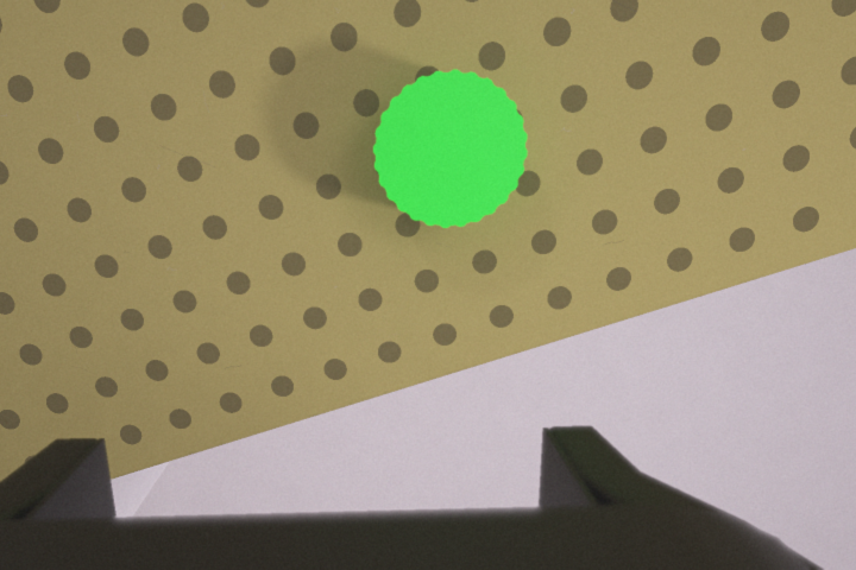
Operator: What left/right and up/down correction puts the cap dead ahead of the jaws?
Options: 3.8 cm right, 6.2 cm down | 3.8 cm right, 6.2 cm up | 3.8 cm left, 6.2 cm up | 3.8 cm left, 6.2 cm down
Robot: 3.8 cm right, 6.2 cm up
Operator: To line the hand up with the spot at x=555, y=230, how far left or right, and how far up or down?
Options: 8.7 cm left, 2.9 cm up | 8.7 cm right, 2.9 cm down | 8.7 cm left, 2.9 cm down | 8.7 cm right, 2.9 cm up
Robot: 8.7 cm right, 2.9 cm up
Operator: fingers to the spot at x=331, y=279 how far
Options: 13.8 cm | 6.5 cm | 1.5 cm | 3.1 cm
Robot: 13.8 cm
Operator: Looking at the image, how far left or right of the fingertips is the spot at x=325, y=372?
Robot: 1.1 cm left
